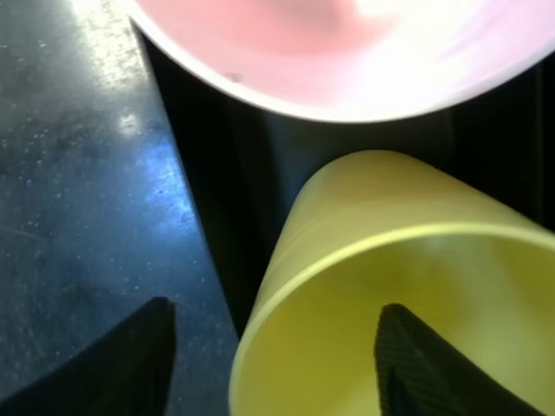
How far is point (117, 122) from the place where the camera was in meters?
0.149

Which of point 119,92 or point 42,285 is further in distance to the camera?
point 42,285

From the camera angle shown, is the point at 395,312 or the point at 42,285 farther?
the point at 42,285

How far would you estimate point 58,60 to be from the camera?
14.2 centimetres

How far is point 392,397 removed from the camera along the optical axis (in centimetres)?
9.3

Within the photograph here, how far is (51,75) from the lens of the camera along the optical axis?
14.3cm

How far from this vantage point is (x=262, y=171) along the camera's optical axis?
0.506 feet

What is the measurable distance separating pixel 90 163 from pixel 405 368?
0.125 m

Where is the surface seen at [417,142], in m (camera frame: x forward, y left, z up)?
(0.151, -0.048, 0.023)

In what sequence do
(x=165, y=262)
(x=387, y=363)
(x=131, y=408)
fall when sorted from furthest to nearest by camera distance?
(x=165, y=262)
(x=387, y=363)
(x=131, y=408)

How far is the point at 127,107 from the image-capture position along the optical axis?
148 mm

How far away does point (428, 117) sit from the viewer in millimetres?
148

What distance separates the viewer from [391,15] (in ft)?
0.431

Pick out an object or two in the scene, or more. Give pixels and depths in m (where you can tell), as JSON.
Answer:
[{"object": "yellow cup", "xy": [344, 249]}, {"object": "pink cup", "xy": [371, 22], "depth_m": 0.132}]

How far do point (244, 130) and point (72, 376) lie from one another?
10.1cm

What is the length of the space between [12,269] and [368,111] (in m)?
0.163

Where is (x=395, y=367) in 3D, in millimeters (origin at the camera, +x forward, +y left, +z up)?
(91, -24, -33)

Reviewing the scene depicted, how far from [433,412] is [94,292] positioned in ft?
0.467
